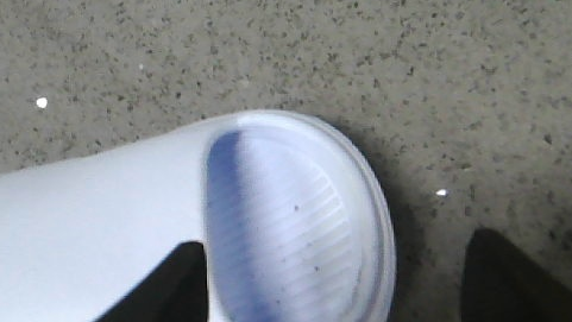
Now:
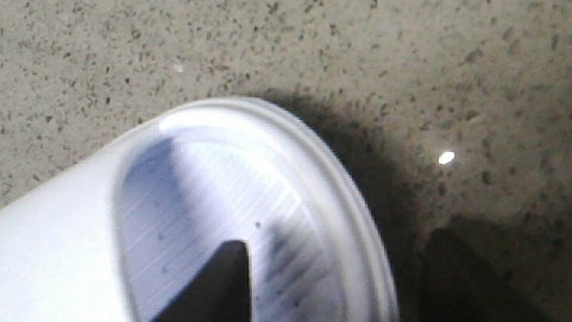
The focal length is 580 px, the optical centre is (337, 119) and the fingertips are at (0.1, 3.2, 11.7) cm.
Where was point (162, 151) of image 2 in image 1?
[229, 140]
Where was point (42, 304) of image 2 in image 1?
[139, 221]
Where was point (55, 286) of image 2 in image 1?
[151, 211]
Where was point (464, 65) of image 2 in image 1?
[467, 130]
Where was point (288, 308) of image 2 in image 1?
[309, 271]
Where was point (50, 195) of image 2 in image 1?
[148, 149]
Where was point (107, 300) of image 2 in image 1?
[191, 228]
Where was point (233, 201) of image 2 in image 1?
[280, 187]
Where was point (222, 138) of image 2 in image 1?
[284, 139]
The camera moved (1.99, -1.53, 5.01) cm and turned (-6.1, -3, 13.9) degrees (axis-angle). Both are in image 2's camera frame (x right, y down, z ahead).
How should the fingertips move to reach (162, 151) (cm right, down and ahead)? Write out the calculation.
Match in image 1: (229, 140)
Lens distortion: small
Without the rotation = (229, 140) rotated by (6.1, 3, -13.9) degrees = (261, 100)
Disparity in x = 261 - 162 = 99 px
Pixels from centre = 261 - 337 = -76 px
Depth = (focal length · move right - pixels from centre · move ahead) / disparity = (580 · 1.99 - (-76) · 5.01) / 99 = (1154.2 - (-380.76)) / 99 = 1534.96 / 99 = 15.5 cm
Right of the camera = (x - centre x) · depth / focal length = (162 - 337) · 15.5 / 580 = -4.7 cm
Down from the camera = (y - centre y) · depth / focal length = (151 - 119) · 15.5 / 580 = 0.9 cm
Offset = (right, down, depth) - fingertips = (-4.7, 0.9, 15.5) - (0.1, 3.2, 11.7) = (-4.8, -2.3, 3.8) cm
Is that point where the fingertips would close? no
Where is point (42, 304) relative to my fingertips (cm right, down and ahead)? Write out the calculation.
Match in image 1: (139, 221)
Lens distortion: small
Without the rotation = (139, 221) rotated by (6.1, 3, -13.9) degrees = (197, 197)
Disparity in x = 197 - 42 = 155 px
Pixels from centre = 197 - 337 = -140 px
Depth = (focal length · move right - pixels from centre · move ahead) / disparity = (580 · 1.99 - (-140) · 5.01) / 155 = (1154.2 - (-701.4)) / 155 = 1855.6 / 155 = 12.0 cm
Right of the camera = (x - centre x) · depth / focal length = (42 - 337) · 12.0 / 580 = -6.1 cm
Down from the camera = (y - centre y) · depth / focal length = (304 - 119) · 12.0 / 580 = 3.8 cm
Offset = (right, down, depth) - fingertips = (-6.1, 3.8, 12.0) - (0.1, 3.2, 11.7) = (-6.2, 0.6, 0.3) cm
Is that point where the fingertips would close? no
